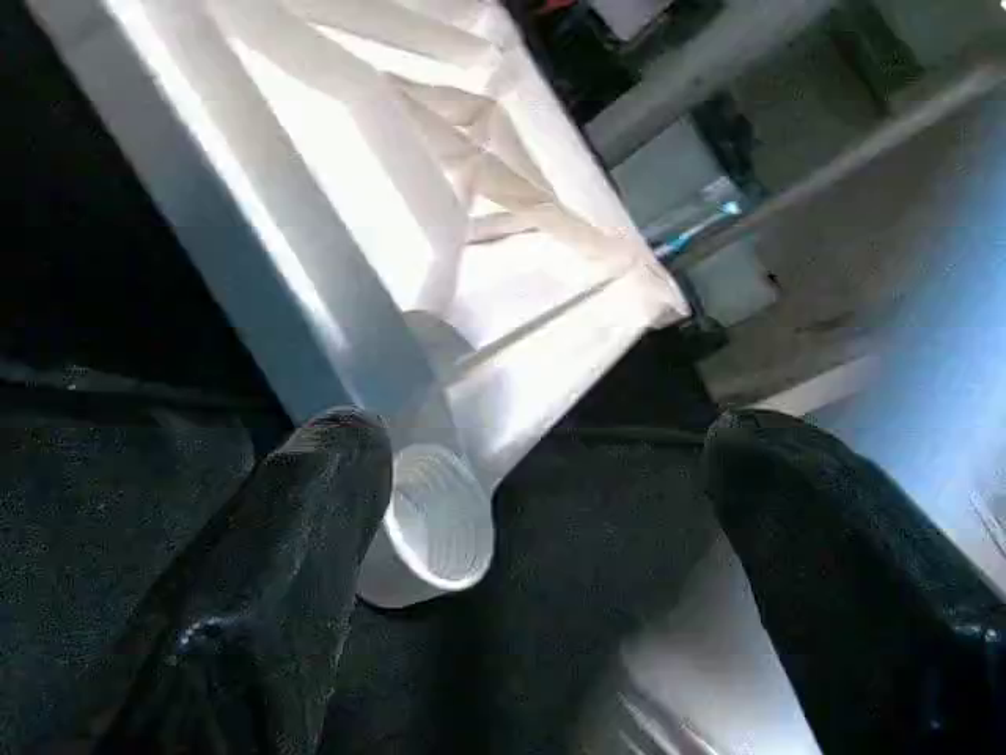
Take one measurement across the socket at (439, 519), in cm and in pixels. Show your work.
True span ≈ 5.8 cm
Edges: (413, 602), (459, 459)
Span in the image = √((459 - 413)² + (602 - 459)²) = 150 px
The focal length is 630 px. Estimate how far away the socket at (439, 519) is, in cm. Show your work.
Distance from the camera = focal length × true span / span in the image = 630 × 5.8 / 150 = 24.4 cm
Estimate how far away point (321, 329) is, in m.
0.230
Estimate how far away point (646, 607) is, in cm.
37.7
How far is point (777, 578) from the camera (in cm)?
8.1
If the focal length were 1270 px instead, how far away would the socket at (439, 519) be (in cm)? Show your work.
Distance from the camera = focal length × true span / span in the image = 1270 × 5.8 / 150 = 49.1 cm
